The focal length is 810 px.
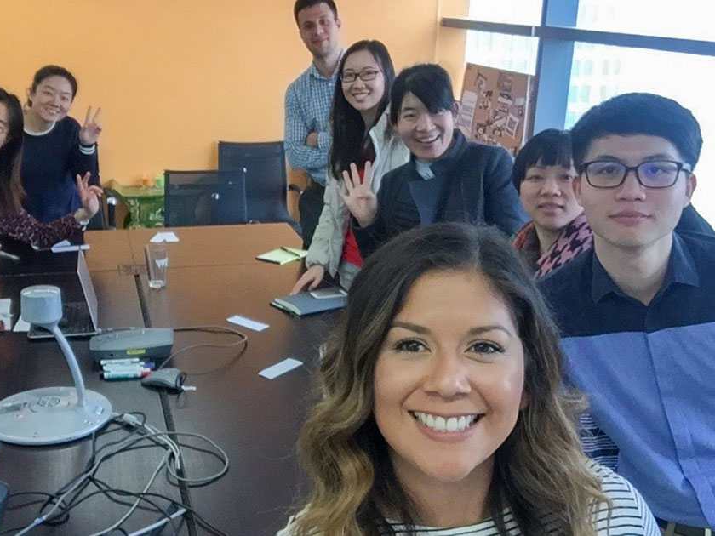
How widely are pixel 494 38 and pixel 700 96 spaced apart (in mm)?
2073

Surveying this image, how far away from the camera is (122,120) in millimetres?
5288

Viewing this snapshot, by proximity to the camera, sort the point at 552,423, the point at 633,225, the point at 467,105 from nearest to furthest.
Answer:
1. the point at 552,423
2. the point at 633,225
3. the point at 467,105

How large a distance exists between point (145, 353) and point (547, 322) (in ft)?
4.39

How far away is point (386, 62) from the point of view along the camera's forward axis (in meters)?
3.06

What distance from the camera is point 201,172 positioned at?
4425mm

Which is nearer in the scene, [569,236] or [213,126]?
[569,236]

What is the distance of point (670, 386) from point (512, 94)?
299cm

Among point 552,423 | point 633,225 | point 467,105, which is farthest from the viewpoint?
point 467,105

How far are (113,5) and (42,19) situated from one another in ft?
1.48

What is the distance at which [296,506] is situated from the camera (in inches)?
59.5

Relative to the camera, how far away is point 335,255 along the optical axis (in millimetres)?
2994

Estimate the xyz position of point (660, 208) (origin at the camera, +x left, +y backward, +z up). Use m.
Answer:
(-0.55, -1.53, 0.11)

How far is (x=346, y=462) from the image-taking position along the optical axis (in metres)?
1.15

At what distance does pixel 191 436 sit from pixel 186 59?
4.01 m

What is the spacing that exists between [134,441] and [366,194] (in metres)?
1.30

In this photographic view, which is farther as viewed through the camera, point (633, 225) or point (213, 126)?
point (213, 126)

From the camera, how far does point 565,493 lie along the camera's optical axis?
1161 millimetres

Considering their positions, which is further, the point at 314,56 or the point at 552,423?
the point at 314,56

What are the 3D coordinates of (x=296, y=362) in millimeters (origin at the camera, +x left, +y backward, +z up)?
(173, -2273, -266)

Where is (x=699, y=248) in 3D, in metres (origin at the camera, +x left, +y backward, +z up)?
(-0.67, -1.63, 0.04)

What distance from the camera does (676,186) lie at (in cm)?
154

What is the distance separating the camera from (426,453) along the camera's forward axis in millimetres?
1081
